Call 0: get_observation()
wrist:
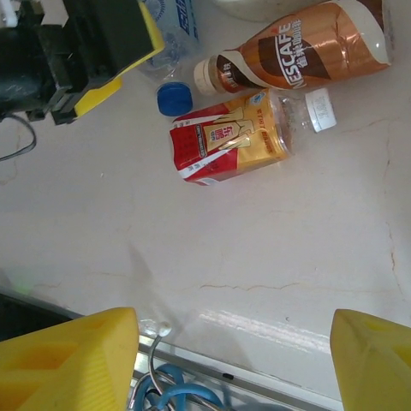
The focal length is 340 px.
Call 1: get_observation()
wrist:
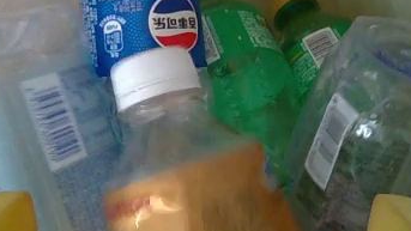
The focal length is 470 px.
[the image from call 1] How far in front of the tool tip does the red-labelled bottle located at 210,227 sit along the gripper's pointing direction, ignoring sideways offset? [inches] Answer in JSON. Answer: {"answer_in": 1.1}
